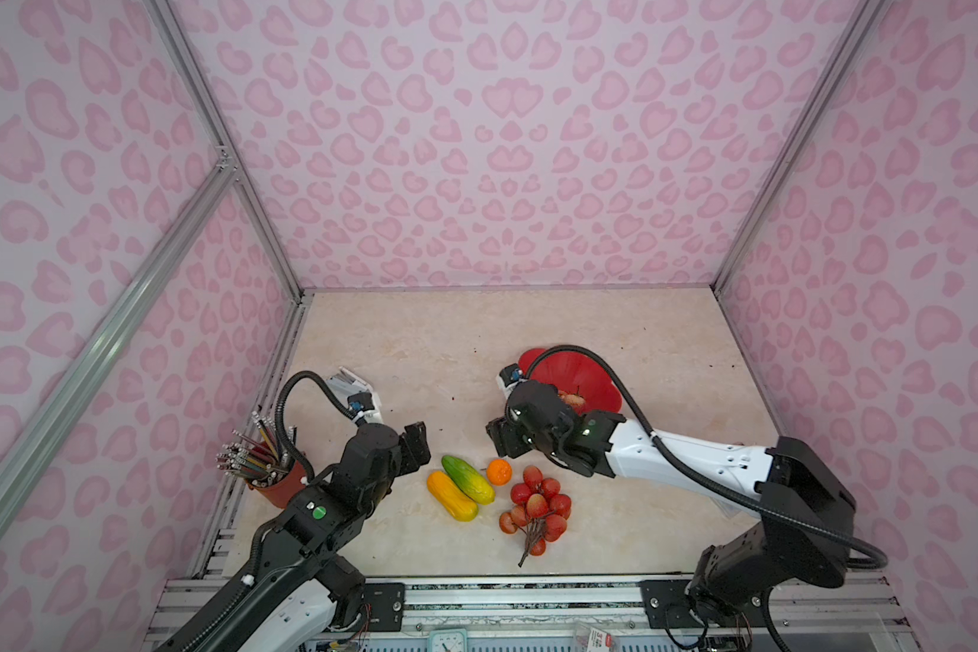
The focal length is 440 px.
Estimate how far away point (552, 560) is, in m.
0.801
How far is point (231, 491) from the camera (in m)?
0.928
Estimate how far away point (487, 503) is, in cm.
84.1
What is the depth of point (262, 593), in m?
0.474
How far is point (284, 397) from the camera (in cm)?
54.4
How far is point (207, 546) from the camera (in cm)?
86.3
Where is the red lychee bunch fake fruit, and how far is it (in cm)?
(539, 510), 76.6 cm
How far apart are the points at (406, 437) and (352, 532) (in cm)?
16.4
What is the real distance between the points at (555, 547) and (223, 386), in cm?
75.5
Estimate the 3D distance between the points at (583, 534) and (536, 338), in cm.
46.9
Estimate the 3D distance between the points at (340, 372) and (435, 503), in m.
0.384
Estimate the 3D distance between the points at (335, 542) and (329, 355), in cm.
63.7
